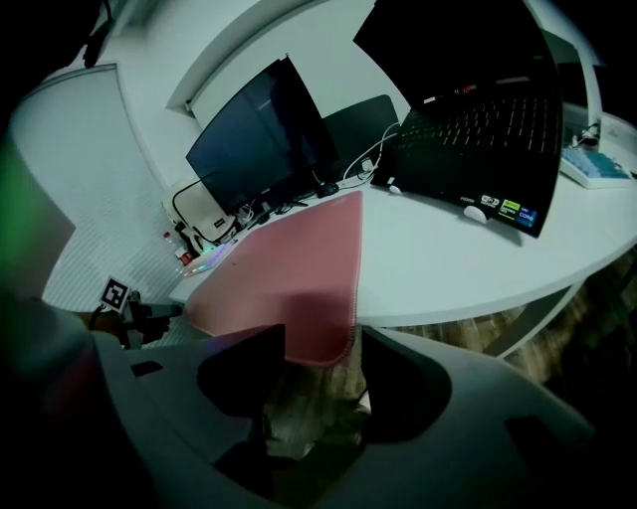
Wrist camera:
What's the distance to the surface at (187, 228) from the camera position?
0.552 m
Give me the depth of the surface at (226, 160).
0.484 m
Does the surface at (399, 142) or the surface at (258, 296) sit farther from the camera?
the surface at (399, 142)
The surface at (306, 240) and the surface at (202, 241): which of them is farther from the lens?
the surface at (202, 241)
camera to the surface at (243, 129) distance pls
0.393 m
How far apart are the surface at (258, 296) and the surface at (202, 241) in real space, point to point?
0.607 m
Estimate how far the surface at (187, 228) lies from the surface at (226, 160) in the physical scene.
0.352 m
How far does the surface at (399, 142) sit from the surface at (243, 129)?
0.492 m
